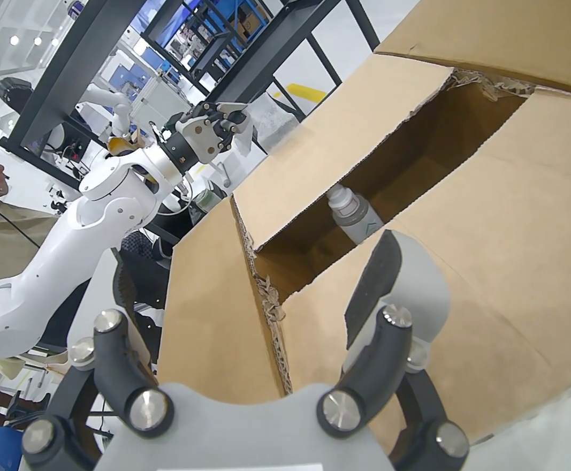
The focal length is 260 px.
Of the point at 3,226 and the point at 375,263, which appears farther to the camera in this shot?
the point at 3,226

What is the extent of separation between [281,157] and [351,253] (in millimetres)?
163

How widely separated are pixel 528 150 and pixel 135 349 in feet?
0.66

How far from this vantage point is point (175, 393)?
60mm

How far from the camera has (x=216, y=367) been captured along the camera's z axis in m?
0.20

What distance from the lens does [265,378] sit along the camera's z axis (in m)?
0.17

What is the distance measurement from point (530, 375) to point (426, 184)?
0.26 m

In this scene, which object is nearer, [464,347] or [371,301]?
[371,301]

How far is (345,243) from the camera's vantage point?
36.5 centimetres

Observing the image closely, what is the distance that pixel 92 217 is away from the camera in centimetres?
34.5

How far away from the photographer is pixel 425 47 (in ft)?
0.73

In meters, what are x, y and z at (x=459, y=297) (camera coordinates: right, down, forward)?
(0.084, 0.030, 0.132)

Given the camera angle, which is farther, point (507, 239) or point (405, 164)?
point (405, 164)

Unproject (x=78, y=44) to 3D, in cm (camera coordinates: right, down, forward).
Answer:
(-42.5, -39.2, 45.4)

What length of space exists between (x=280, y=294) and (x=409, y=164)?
24.2 centimetres

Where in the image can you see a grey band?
[353,215]

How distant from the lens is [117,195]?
0.34 meters

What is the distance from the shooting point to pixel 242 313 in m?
0.21
